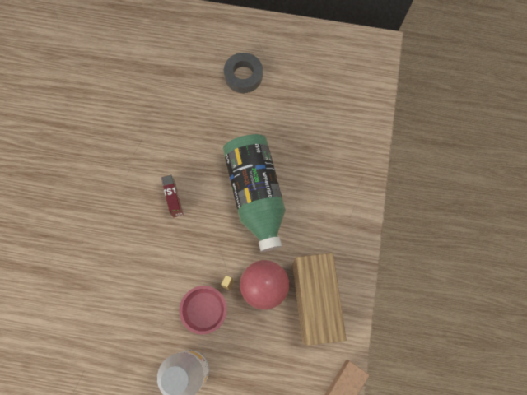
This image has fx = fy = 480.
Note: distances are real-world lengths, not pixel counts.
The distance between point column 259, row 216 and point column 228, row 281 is 3.8 in.
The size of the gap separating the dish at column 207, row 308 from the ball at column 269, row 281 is 1.0 in.
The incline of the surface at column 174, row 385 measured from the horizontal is 0°.
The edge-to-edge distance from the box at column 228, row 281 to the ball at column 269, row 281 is 0.4 in.
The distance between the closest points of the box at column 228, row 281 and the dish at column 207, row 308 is 0.3 in.
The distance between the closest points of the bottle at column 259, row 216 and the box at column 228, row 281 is 2.1 in.
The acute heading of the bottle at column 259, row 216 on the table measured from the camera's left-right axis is 76°.
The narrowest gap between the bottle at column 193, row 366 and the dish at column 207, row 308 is 0.9 in.
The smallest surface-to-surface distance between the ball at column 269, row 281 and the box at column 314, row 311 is 0.4 in.
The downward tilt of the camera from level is 75°.
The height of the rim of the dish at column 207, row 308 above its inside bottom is 0.6 in.
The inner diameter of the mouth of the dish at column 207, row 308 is 2.2 in.
